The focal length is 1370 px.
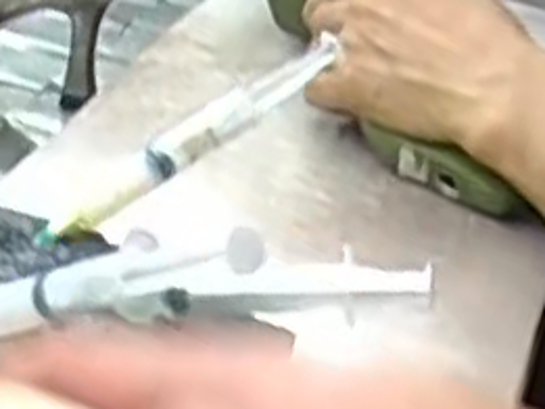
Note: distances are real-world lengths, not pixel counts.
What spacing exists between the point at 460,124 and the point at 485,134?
0.015m

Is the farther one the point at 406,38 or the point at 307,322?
the point at 406,38

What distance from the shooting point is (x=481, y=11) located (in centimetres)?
67.1

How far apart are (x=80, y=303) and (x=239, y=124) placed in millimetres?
143

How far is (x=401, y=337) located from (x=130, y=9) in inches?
19.87

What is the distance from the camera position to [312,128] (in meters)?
0.730

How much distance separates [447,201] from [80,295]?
1.001ft

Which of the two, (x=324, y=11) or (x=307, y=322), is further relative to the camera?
(x=324, y=11)

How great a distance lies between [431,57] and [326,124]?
0.285 feet

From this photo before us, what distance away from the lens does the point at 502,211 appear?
0.674m

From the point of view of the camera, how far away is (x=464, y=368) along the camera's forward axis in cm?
57.6

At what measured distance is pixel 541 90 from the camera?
2.047 ft

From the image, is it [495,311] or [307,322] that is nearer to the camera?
[307,322]

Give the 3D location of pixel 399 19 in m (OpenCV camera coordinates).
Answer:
(0.063, -0.092, 0.684)

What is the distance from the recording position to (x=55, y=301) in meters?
0.432

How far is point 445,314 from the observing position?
589mm

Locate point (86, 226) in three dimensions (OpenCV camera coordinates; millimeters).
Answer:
(-73, 9, 534)

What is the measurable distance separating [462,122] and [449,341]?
128 millimetres

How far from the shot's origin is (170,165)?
0.539m

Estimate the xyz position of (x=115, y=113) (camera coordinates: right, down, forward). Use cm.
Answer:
(-8.3, -4.8, 72.3)

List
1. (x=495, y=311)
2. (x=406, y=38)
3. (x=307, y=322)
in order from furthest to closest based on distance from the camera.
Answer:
(x=406, y=38), (x=495, y=311), (x=307, y=322)

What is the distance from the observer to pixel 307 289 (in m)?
0.483

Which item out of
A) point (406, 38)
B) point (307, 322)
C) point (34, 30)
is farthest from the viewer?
point (34, 30)
